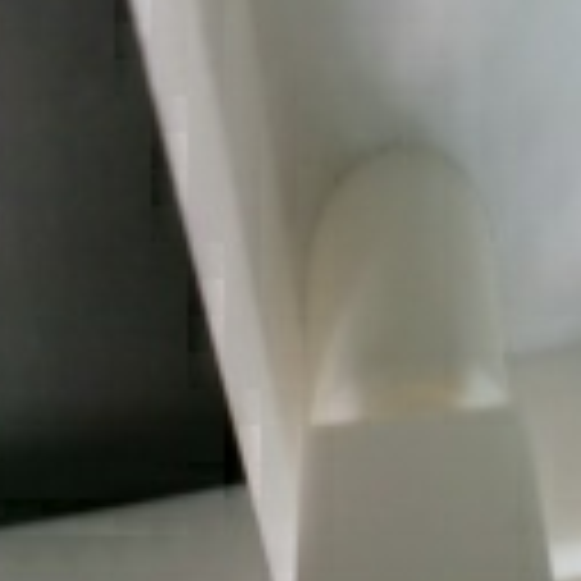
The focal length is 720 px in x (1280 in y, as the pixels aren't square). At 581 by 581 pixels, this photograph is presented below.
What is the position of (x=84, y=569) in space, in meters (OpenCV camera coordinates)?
(-0.045, 0.035, 0.164)

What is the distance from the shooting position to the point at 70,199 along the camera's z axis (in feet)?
0.428

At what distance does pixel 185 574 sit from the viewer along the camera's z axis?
15.9cm

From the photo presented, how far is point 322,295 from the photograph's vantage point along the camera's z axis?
100 mm

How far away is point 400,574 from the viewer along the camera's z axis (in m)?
0.072

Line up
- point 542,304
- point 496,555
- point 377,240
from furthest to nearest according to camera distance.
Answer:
1. point 542,304
2. point 377,240
3. point 496,555

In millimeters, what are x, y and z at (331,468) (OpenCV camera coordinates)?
(4, 11, 79)

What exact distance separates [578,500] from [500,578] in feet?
0.188

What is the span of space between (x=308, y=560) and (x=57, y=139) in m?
0.070

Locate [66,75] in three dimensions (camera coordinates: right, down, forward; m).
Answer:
(-0.035, -0.019, 0.120)

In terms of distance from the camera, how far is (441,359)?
8.8cm

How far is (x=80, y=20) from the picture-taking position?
0.115 meters

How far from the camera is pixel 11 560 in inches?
6.62

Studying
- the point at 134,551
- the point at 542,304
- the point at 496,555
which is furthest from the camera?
the point at 134,551

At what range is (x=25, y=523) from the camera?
0.172m

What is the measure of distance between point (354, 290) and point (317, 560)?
0.027 meters

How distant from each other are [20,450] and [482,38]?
10.8 centimetres

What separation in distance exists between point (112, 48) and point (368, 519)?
0.212 ft

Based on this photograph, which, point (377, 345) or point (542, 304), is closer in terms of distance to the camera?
point (377, 345)

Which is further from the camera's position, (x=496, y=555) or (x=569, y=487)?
(x=569, y=487)

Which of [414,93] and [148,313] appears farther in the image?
[148,313]

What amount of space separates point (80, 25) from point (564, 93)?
0.077m

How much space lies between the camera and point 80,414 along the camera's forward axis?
15.5 centimetres
